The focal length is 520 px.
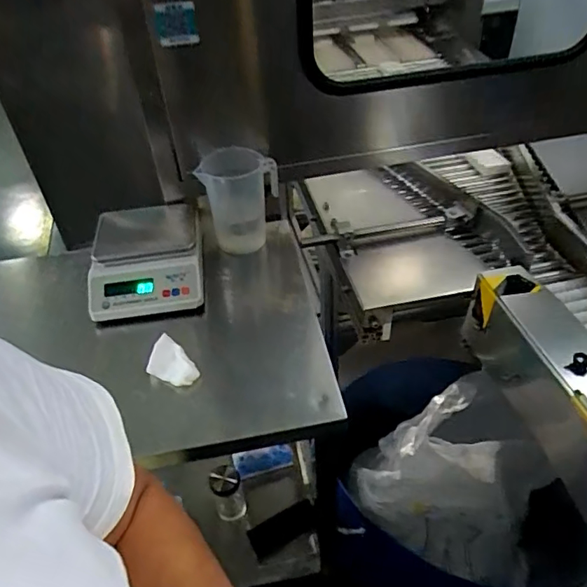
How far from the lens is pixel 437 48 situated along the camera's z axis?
1980 millimetres

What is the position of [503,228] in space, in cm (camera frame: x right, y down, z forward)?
(42.5, -13.1, 106.0)

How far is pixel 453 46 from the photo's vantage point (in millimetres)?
2008

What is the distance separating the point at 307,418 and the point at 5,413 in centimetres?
51.2

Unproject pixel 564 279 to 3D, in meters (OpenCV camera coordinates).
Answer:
(0.500, -0.025, 0.970)

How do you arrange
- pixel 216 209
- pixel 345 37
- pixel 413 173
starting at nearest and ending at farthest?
1. pixel 216 209
2. pixel 413 173
3. pixel 345 37

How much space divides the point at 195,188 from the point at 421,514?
75.1 centimetres

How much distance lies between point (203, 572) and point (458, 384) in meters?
0.865

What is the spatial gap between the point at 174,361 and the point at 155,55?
1.645ft

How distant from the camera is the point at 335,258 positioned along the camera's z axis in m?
1.043

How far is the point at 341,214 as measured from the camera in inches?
50.80

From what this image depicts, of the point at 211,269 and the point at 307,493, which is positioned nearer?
the point at 211,269

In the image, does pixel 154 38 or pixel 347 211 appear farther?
pixel 347 211

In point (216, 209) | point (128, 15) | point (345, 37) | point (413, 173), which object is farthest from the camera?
point (345, 37)

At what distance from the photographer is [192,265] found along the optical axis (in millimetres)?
914

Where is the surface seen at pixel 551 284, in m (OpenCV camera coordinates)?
(0.470, -0.016, 0.956)

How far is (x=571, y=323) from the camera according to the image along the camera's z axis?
2.831 ft

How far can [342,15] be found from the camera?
81.40 inches

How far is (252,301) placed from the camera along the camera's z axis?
964 millimetres

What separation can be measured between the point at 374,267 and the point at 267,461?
0.536m

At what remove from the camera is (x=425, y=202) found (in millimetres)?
1178

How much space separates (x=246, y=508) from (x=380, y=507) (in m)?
0.354
